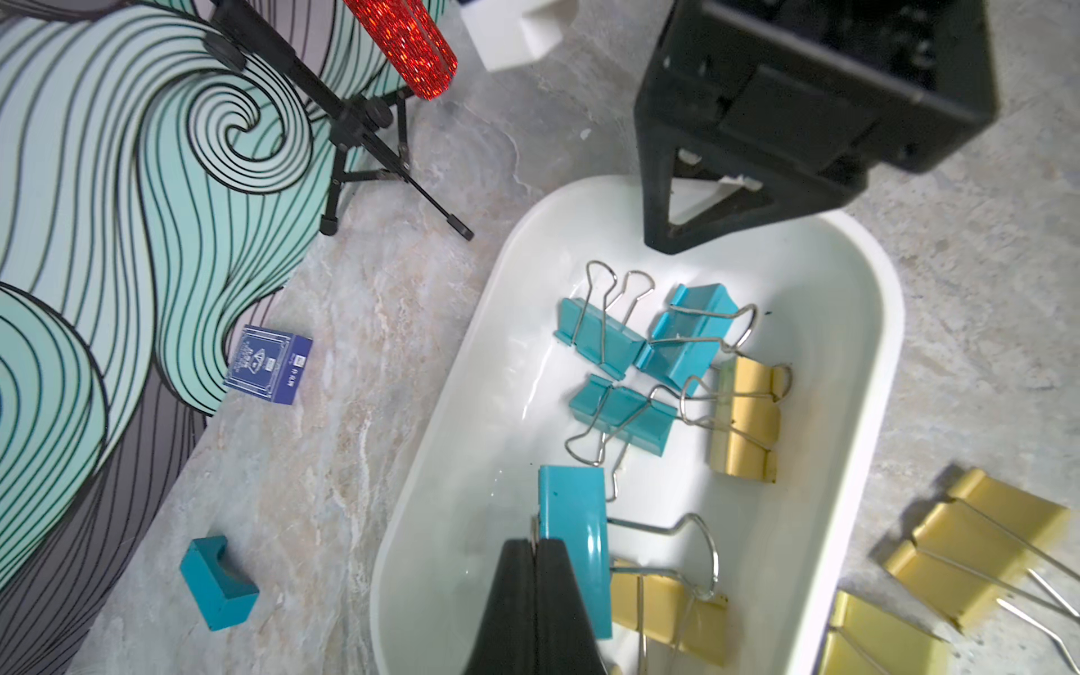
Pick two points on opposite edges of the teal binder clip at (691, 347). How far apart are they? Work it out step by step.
Real span ≈ 5.3 cm
Opposite edges: (668, 386), (726, 290)
Span in pixels = sqrt((726 - 668)^2 + (386 - 290)^2) = 112 px
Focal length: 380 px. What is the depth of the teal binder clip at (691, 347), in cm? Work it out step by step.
Depth = focal length * real span / span in pixels = 380 * 5.3 / 112 = 18.0 cm
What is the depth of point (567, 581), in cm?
7.9
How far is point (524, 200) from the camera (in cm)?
29.6
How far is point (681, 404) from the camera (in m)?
0.20
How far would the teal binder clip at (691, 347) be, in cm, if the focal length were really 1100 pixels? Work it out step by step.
Depth = focal length * real span / span in pixels = 1100 * 5.3 / 112 = 52.1 cm
